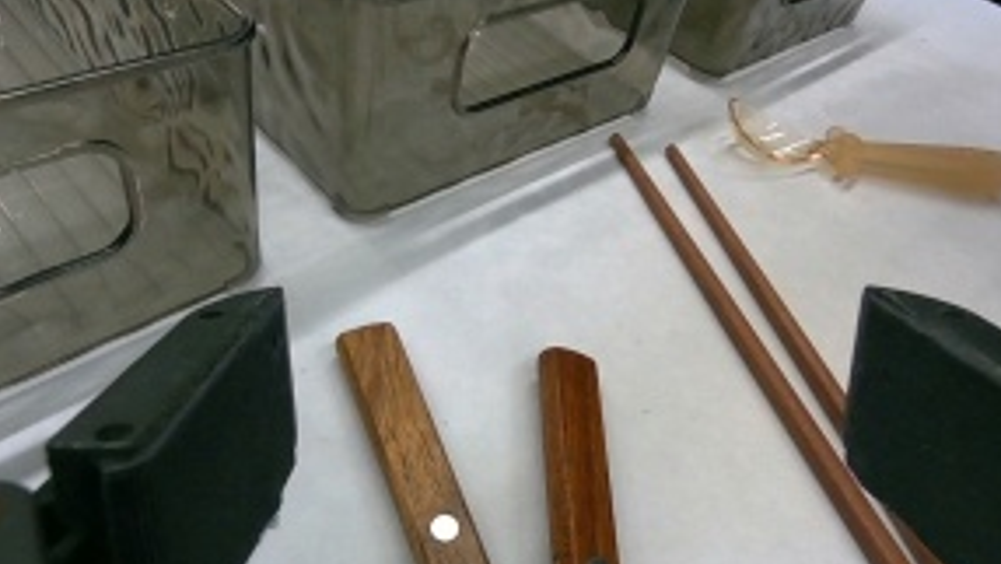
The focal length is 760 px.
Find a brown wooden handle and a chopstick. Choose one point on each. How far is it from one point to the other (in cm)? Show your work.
Brown wooden handle: at (579, 499), depth ≈ 17.1 cm
Chopstick: at (869, 534), depth ≈ 18.7 cm
Difference across the image ≈ 7.5 cm
Depth difference = 18.7 - 17.1 = 1.6 cm
Distance = √(difference across the image² + depth difference²) = √(7.5² + 1.6²) = 7.7 cm
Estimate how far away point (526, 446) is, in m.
0.192
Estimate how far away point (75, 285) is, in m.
0.169
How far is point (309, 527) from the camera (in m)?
0.167
